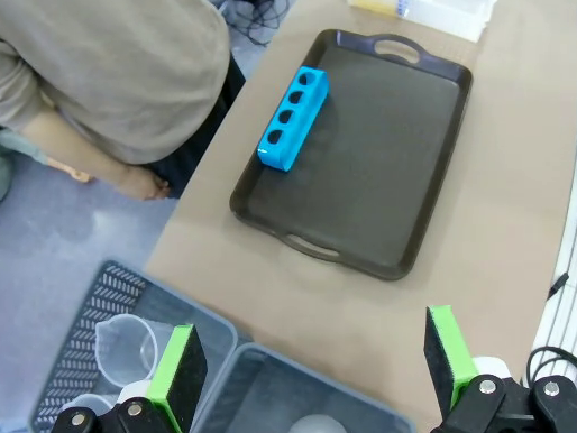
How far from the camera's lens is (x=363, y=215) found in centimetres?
59.9

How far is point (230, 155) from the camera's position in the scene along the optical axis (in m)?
0.67

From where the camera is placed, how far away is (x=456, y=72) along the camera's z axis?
63.7 cm

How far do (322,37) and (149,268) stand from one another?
50.5cm

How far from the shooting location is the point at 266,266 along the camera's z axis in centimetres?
60.4

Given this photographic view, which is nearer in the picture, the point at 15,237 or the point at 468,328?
the point at 468,328

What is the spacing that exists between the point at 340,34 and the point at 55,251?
170.8 cm

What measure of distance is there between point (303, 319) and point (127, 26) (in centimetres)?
49.8

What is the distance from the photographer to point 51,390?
1.566ft

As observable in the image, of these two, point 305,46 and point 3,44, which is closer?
point 3,44

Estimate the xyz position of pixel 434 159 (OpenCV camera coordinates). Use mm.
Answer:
(229, -88, 607)

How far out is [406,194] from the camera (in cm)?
59.8

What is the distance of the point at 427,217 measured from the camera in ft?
1.83

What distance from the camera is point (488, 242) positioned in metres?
0.56

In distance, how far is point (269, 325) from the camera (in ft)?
1.89

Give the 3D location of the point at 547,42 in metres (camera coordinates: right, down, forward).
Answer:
(0.518, -0.344, 0.645)

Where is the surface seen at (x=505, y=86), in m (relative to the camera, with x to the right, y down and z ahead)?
(0.388, -0.229, 0.631)

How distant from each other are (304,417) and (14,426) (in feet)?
4.40

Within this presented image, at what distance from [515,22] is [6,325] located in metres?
2.35

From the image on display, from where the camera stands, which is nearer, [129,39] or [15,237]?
[129,39]

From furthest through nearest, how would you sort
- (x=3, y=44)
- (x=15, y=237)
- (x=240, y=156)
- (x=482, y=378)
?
(x=15, y=237), (x=240, y=156), (x=3, y=44), (x=482, y=378)

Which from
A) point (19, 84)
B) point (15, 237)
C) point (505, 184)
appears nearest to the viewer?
point (19, 84)

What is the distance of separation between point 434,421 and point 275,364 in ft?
0.79
